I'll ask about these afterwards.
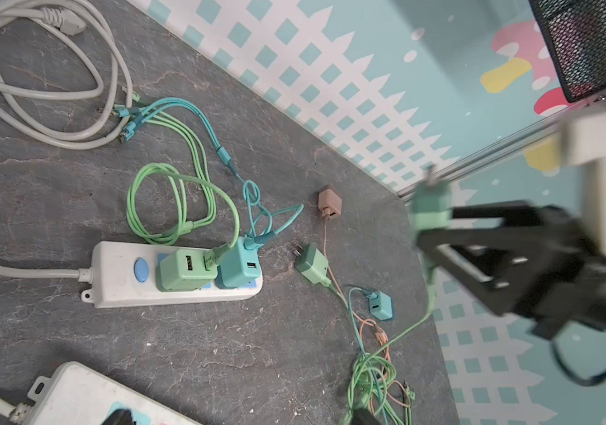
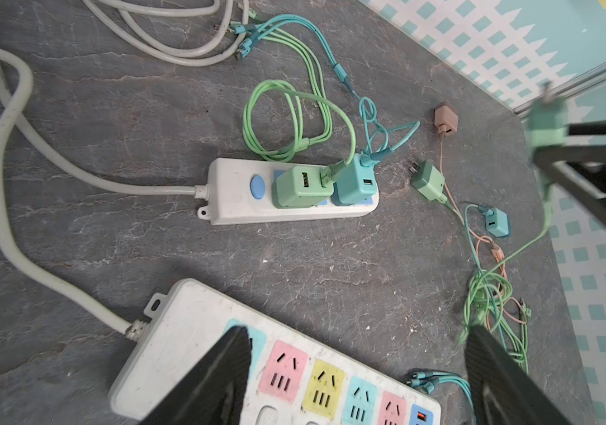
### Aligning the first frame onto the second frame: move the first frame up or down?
Up.

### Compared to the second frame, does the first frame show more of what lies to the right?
Yes.

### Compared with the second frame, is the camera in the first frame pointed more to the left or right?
Right.

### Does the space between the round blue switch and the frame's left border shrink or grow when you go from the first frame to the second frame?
Grow.

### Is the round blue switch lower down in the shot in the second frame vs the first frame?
No.

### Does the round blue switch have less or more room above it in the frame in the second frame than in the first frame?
Less.

